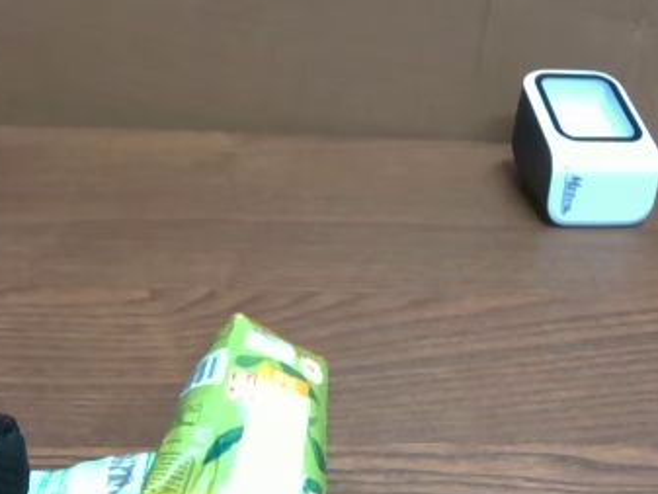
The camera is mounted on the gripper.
Ignore everything else; how wide is the small white box-shaped scanner?
=> ~4.4 inches
the depth at the small white box-shaped scanner?
=> ~19.0 inches
